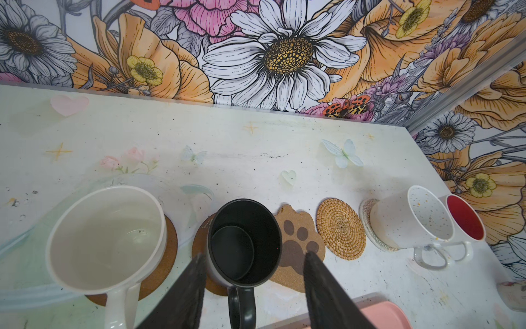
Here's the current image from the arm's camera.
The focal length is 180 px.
left or right from the gripper to the bare golden woven round @ (340, 229)	Right.
the whitish woven round @ (367, 225) along-axis distance ahead of gripper	8.5 inches.
gripper advance needed to reach the black mug @ (244, 241)	5.4 inches.
jaw tips to the bare golden woven round @ (340, 229) forward along the approach axis	7.7 inches.
the black mug @ (244, 241) side-to-side offset from the jaws	Left 0.6 inches.
the speckled white mug @ (412, 220) side relative to gripper (left/right)	Right.
the bare tan paw-shaped coaster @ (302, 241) fingertip range	9.8 inches.
